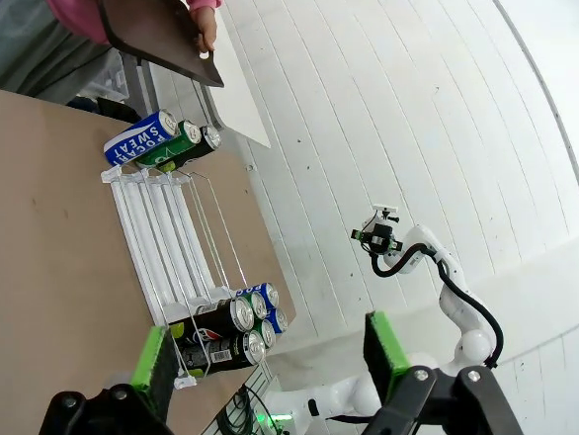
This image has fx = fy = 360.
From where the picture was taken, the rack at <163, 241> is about 63.3 centimetres away.
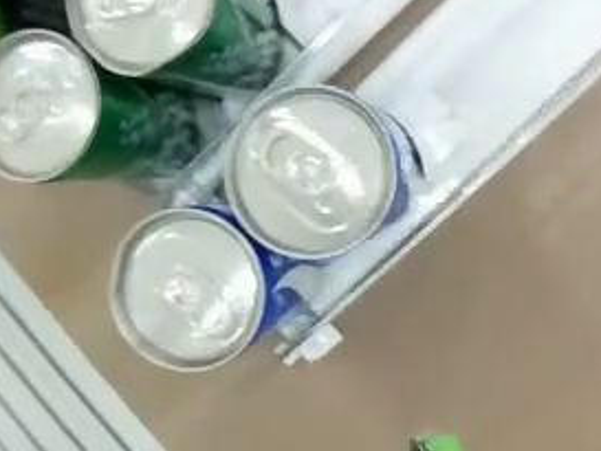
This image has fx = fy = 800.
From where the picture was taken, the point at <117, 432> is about 57.0 centimetres away.
